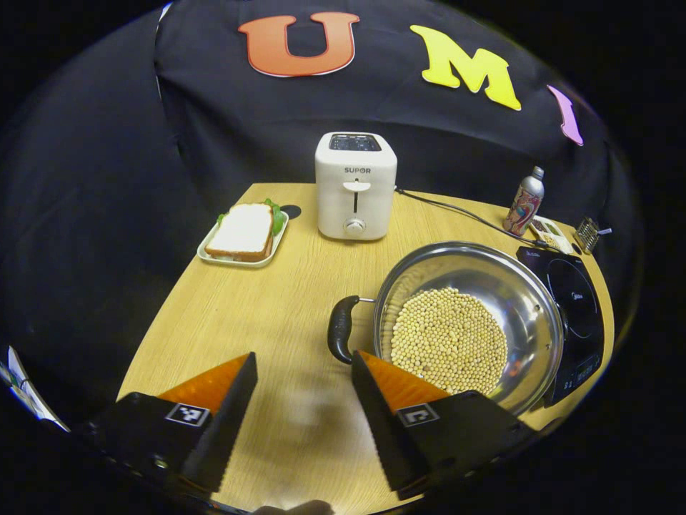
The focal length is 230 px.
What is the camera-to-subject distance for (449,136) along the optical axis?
432 mm

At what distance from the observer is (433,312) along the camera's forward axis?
26.5 cm

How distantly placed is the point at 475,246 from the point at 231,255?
333 mm

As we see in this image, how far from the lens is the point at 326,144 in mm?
307

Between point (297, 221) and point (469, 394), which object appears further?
point (297, 221)

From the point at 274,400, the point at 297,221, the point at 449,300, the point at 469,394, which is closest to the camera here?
the point at 469,394

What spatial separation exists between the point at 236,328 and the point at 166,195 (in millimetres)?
462

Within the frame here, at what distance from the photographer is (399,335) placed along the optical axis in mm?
239

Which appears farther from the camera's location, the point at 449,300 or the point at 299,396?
the point at 449,300

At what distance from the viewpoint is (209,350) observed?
205mm

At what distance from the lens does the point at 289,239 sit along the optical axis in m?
0.358

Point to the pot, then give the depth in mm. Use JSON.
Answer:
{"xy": [469, 322], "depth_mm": 255}

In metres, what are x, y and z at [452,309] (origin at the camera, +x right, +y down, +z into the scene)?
(0.147, 0.075, 0.271)

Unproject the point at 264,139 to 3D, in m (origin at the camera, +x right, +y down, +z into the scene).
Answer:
(-0.173, -0.315, 0.446)

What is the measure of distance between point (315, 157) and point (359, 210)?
0.340 feet

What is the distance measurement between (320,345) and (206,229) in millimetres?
547

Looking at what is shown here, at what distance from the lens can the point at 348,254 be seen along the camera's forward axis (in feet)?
1.117

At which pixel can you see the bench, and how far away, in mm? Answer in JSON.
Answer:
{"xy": [254, 300], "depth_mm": 265}

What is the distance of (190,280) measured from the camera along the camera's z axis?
0.277 meters
